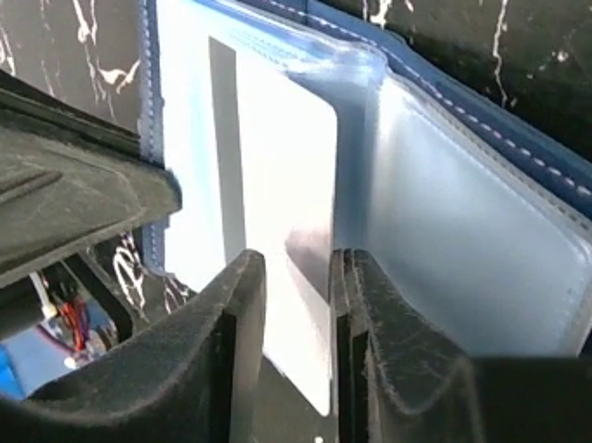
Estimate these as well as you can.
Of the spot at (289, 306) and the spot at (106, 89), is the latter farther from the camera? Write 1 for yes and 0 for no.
1
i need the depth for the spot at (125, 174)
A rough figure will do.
around 198 millimeters
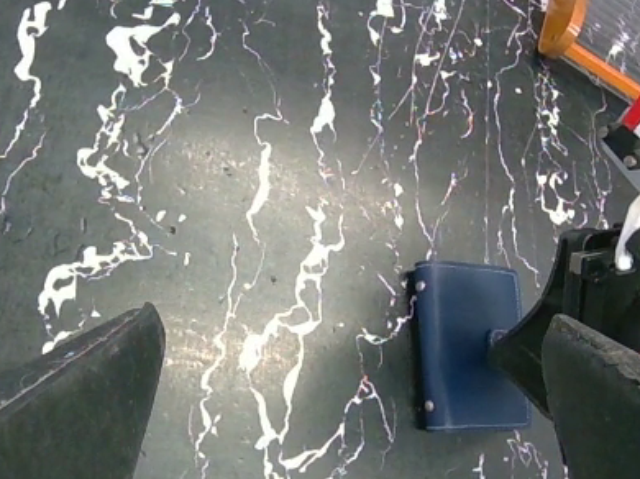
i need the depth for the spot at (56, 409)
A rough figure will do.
around 101 millimeters
